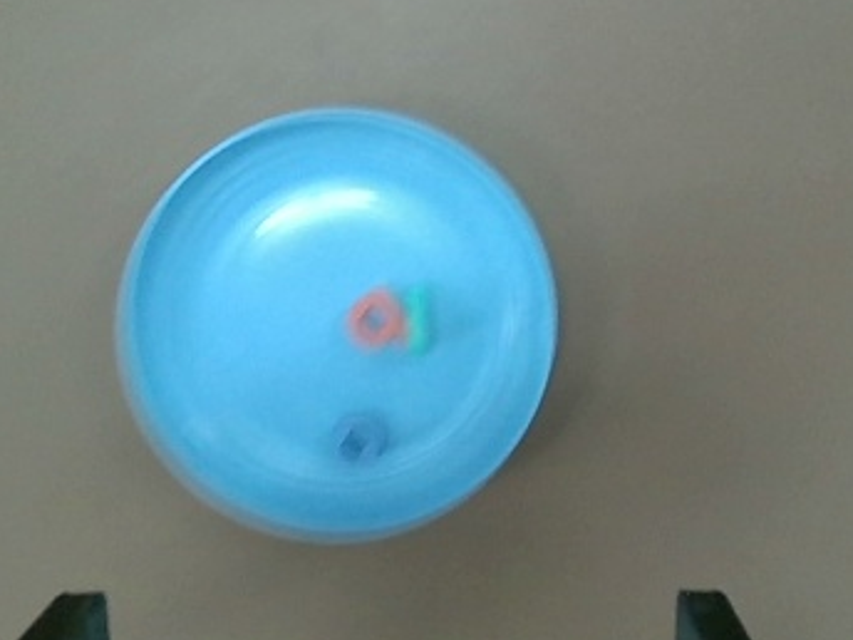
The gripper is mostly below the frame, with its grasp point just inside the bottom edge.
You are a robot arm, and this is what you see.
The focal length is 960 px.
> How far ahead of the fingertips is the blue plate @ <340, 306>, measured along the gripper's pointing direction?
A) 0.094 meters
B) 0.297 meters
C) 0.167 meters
B) 0.297 meters
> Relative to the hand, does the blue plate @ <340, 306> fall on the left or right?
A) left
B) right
A) left
